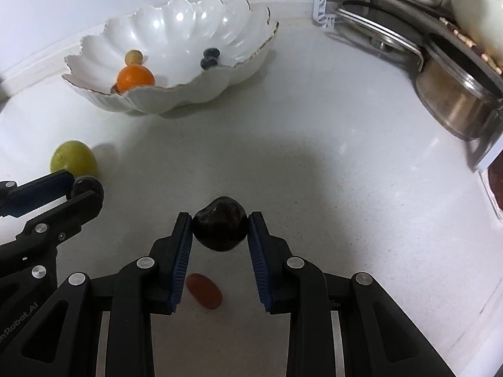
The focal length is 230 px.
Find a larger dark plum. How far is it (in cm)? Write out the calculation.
Pixel: (221, 228)
Endpoints: (199, 242), (244, 209)
Apparent size = √((244 - 199)² + (242 - 209)²) = 56 px
True size ≈ 2.9 cm
Distance = focal length · true size / apparent size = 230 · 2.9 / 56 = 11.9 cm
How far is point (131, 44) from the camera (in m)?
0.345
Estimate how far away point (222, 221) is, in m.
0.112
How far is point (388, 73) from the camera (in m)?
0.292
